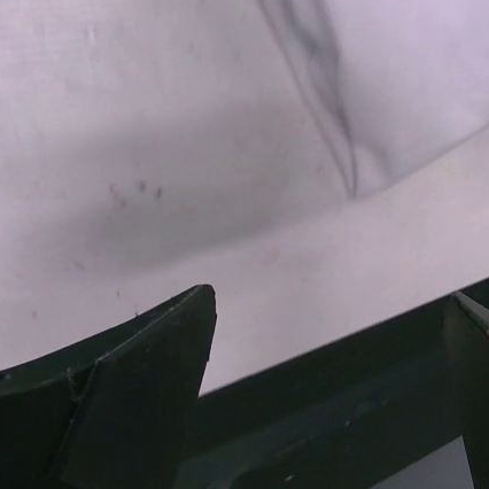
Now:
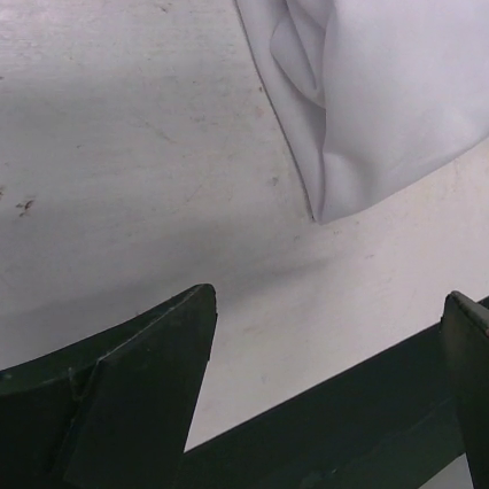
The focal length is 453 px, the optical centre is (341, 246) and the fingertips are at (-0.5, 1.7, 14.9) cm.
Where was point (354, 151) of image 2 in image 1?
[372, 144]
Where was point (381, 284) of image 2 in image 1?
[416, 248]
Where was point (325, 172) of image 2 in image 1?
[355, 160]
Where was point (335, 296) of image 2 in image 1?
[375, 256]
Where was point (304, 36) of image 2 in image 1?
[326, 66]
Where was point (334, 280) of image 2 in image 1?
[373, 243]
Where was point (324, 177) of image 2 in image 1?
[355, 163]
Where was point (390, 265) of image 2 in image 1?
[422, 232]
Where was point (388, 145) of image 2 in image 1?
[397, 137]
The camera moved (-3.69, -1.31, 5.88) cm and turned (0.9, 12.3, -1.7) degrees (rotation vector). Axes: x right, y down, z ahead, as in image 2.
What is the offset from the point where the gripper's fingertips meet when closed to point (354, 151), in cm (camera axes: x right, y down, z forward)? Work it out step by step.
Same point in image 1: (372, 144)
Lens distortion: small
With the camera's turn undone = (372, 144) rotated by (-0.9, -12.3, 1.7) degrees = (277, 150)
Shift in x = 277 - 354 = -77 px
Pixels from centre = 277 - 341 = -64 px
Depth = (focal length · move right - pixels from centre · move ahead) / shift = (453 · (-3.69) - (-64) · 5.88) / (-77) = (-1671.57 - (-376.32)) / (-77) = -1295.25 / (-77) = 16.8 cm
Right of the camera = (x - centre x) · depth / focal length = (354 - 341) · 16.8 / 453 = 0.5 cm
Down from the camera = (y - centre y) · depth / focal length = (151 - 246) · 16.8 / 453 = -3.5 cm
From the fingertips = (right, down, depth) - fingertips = (0.5, -3.5, 16.8) - (-0.5, 1.7, 14.9) = (1.0, -5.2, 1.9) cm
Between the fingers? no
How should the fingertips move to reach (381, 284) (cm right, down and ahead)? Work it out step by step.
Same point in image 1: (416, 248)
Lens distortion: small
With the camera's turn undone = (416, 248) rotated by (-0.9, -12.3, 1.7) degrees = (318, 256)
Shift in x = 318 - 381 = -63 px
Pixels from centre = 318 - 341 = -23 px
Depth = (focal length · move right - pixels from centre · move ahead) / shift = (453 · (-3.69) - (-23) · 5.88) / (-63) = (-1671.57 - (-135.24)) / (-63) = -1536.33 / (-63) = 24.4 cm
Right of the camera = (x - centre x) · depth / focal length = (381 - 341) · 24.4 / 453 = 2.2 cm
Down from the camera = (y - centre y) · depth / focal length = (284 - 246) · 24.4 / 453 = 2.0 cm
From the fingertips = (right, down, depth) - fingertips = (2.2, 2.0, 24.4) - (-0.5, 1.7, 14.9) = (2.7, 0.3, 9.5) cm
Between the fingers? no
